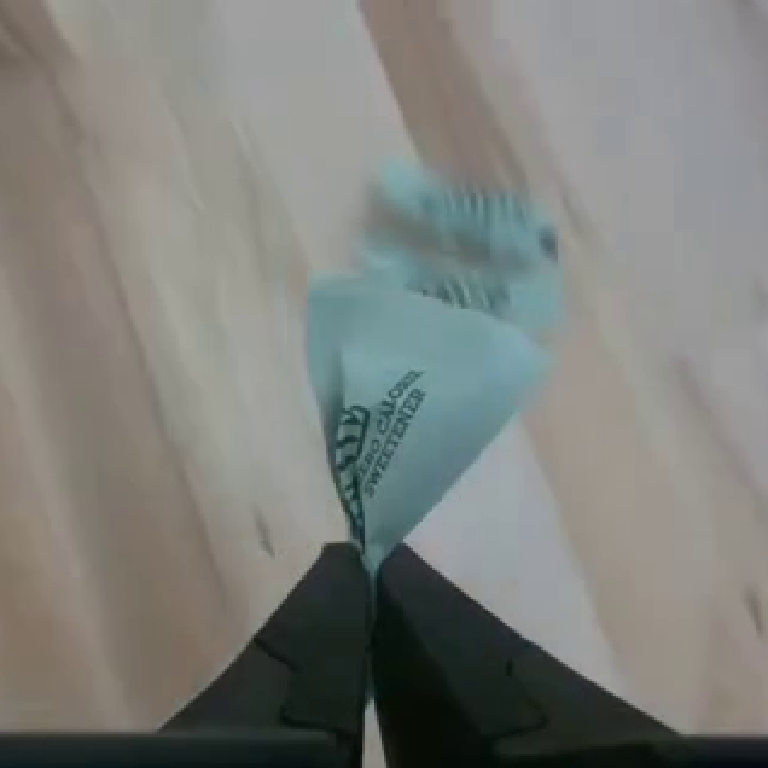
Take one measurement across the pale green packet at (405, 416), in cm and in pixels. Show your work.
Physical size: about 2.8 cm
Endpoints: (308, 331), (464, 468)
Size in the image = sqrt((464 - 308)^2 + (468 - 331)^2) = 208 px
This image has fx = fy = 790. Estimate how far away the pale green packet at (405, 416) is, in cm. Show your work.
Depth = focal length * physical size / size in the image = 790 * 2.8 / 208 = 10.6 cm
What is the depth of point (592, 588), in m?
0.219
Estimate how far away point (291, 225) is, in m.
0.232
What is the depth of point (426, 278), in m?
0.226
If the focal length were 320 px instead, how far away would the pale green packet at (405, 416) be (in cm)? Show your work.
Depth = focal length * physical size / size in the image = 320 * 2.8 / 208 = 4.3 cm
